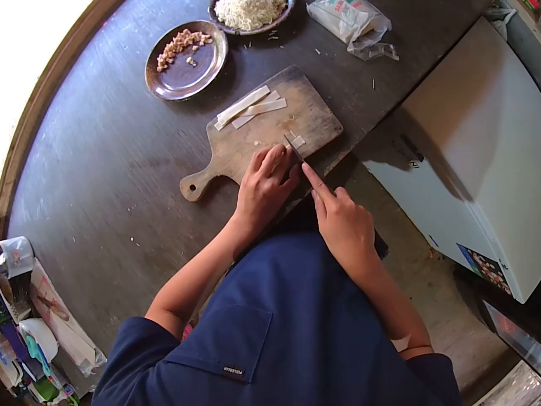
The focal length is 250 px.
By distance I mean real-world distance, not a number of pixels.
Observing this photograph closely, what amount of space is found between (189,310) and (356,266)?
0.955 ft

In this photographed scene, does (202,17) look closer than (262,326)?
No

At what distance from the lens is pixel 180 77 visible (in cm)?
46.7

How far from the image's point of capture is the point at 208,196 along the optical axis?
487mm

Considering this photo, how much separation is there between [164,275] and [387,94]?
0.61 m

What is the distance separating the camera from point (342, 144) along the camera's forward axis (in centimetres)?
45.4

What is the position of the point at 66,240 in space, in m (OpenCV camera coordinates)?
(-0.621, 0.117, 0.581)

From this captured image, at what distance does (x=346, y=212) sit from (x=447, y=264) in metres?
1.45

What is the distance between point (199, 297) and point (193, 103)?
378 mm

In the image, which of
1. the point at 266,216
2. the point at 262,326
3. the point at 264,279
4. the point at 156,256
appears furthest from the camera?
the point at 156,256

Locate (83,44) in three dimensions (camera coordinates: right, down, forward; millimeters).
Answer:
(-565, -475, 492)

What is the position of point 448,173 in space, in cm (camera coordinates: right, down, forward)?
(45.9, -7.4, 53.4)

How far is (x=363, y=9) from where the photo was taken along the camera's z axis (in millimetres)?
377

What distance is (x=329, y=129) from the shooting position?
1.433 ft

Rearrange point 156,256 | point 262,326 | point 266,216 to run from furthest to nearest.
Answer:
1. point 156,256
2. point 266,216
3. point 262,326

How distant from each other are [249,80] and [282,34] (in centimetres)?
12.7

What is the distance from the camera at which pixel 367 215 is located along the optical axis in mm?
378

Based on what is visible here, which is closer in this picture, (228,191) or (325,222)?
(325,222)

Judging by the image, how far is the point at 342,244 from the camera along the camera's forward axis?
0.36 metres

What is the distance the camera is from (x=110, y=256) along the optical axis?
54.9 cm

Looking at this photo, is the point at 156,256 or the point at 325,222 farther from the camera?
the point at 156,256

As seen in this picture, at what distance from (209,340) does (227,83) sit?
1.482ft

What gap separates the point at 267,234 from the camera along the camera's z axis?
0.46 meters
